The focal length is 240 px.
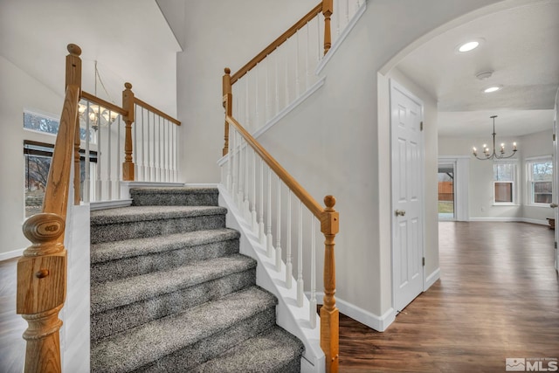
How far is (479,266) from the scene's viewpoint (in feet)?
11.3

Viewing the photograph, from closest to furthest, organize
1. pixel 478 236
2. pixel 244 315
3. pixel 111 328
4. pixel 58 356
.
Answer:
pixel 58 356
pixel 111 328
pixel 244 315
pixel 478 236

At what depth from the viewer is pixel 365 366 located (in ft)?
5.19

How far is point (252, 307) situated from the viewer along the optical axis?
1.54 metres

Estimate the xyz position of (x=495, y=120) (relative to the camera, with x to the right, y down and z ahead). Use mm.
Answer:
(5068, -1536, 5648)

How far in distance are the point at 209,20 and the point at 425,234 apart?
454cm

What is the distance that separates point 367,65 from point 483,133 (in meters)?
7.12

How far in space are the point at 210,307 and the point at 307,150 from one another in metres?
1.66

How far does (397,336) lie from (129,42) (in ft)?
17.0

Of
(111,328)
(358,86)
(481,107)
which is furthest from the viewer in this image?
(481,107)

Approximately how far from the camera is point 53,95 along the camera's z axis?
5.19 m

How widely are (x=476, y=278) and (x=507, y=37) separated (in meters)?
2.66

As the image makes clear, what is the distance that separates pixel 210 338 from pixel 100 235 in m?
1.03

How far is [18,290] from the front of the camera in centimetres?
61

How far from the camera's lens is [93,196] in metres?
2.19

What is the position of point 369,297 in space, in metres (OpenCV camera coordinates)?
(0.76, 0.93, 2.03)

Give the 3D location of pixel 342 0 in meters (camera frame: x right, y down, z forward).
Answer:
(0.79, -2.31, 3.00)

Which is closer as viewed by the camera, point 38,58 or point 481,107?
point 481,107

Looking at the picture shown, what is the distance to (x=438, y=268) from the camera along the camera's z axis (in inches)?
121

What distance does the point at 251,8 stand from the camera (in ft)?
12.2

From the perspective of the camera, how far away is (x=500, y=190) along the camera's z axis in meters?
7.59

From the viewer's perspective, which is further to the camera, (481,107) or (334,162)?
(481,107)
